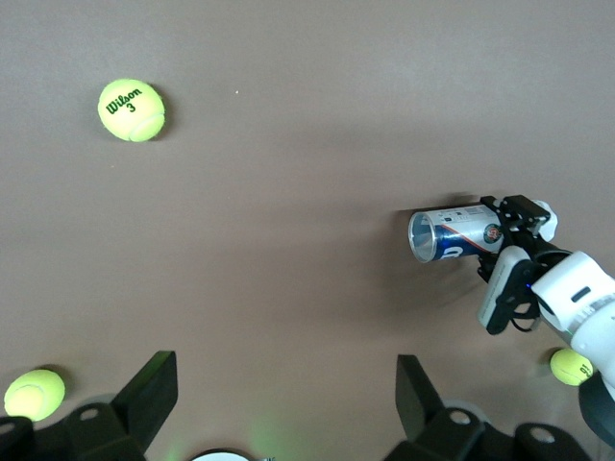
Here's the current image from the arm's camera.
Horizontal alignment with the tennis ball @ (131,108) requires moving which way, left or right?
A. left
B. right
=> A.
Horizontal alignment with the can @ (452,232) requires moving which way, left or right?
A. left
B. right
=> B.
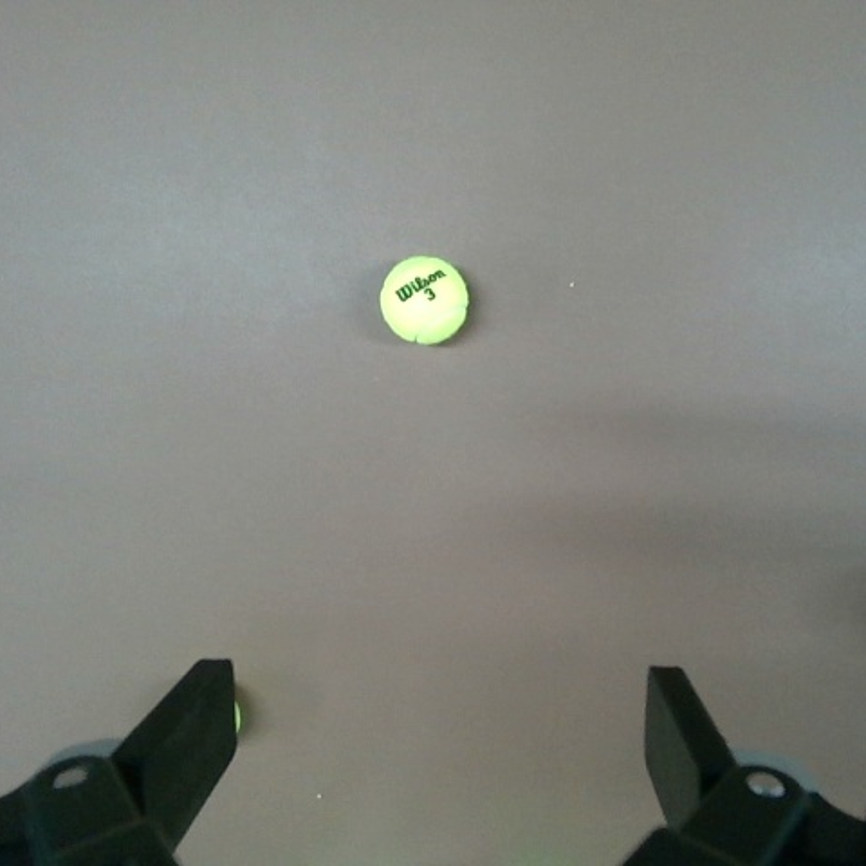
Horizontal alignment with the tennis ball @ (426,293) requires moving which way, left or right?
A. right
B. left
=> B.
